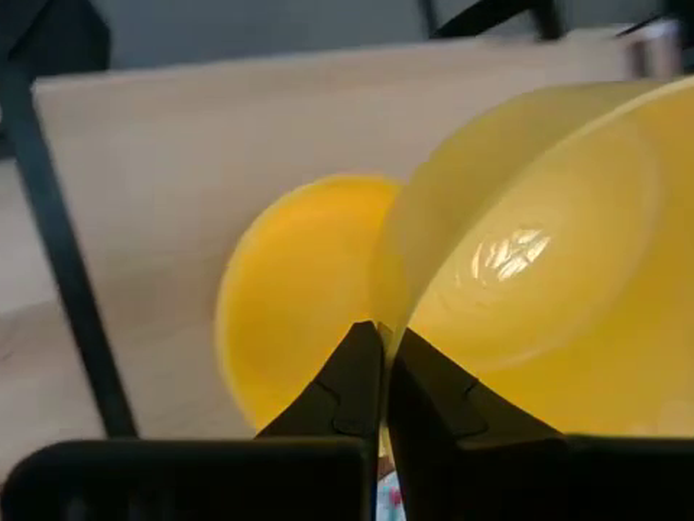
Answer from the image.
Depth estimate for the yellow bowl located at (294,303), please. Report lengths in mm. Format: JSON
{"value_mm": 197}
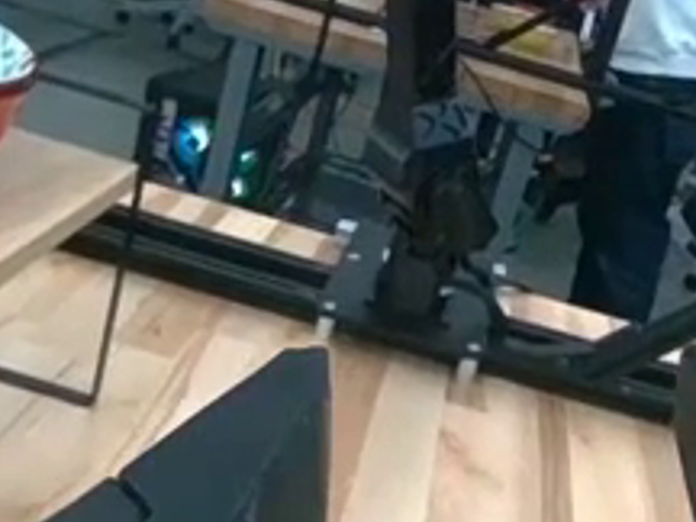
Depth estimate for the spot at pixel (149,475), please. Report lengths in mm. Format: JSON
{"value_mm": 76}
